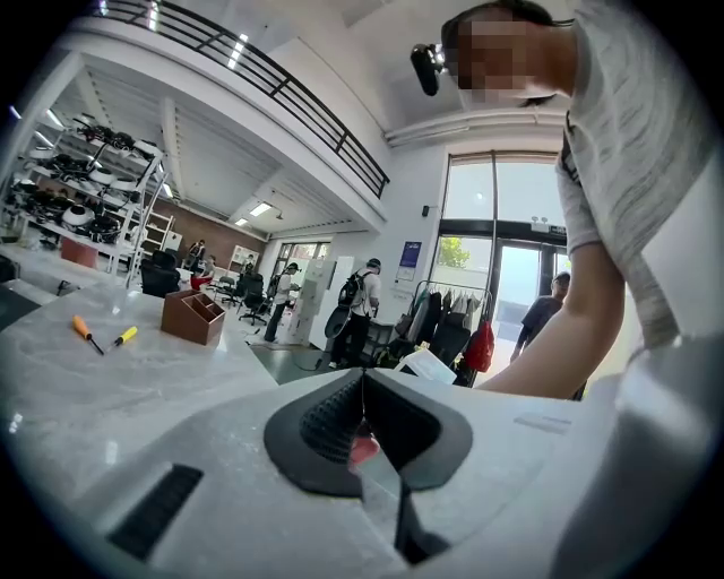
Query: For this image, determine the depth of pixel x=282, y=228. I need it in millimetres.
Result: Estimated at 5239 millimetres.
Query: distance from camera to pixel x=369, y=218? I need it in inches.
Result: Approximately 118.7 inches.
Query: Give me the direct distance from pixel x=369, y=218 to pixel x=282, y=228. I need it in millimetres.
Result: ~3605 millimetres
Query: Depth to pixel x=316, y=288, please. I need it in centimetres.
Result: About 337.9 centimetres.
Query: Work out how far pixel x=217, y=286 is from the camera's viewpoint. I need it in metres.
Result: The camera is 3.994 metres from pixel x=217, y=286.
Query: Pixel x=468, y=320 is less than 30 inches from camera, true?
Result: No
